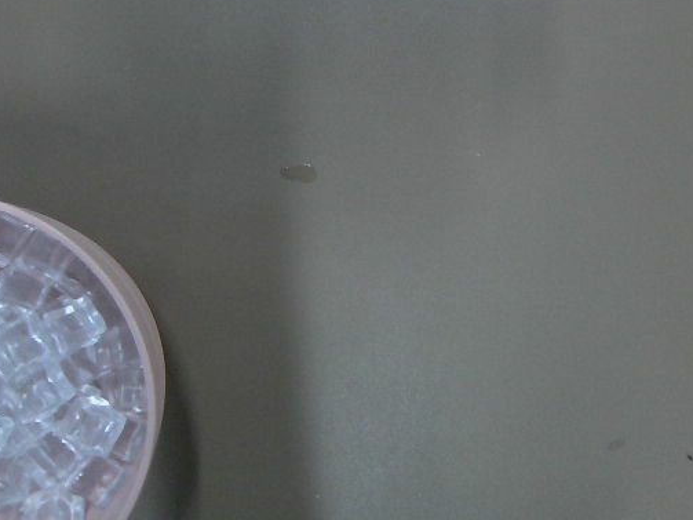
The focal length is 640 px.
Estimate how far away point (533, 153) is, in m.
0.39
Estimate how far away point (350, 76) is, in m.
0.39
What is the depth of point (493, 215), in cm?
38.9
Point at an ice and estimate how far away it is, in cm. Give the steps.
Position in the image: (76, 326)
Edge pixels: (52, 335), (99, 313)
Size in the image = √((99 - 52)² + (335 - 313)²) = 52 px
Real size ≈ 2.6 cm
Distance from the camera = focal length · real size / size in the image = 640 · 2.6 / 52 = 32.0 cm
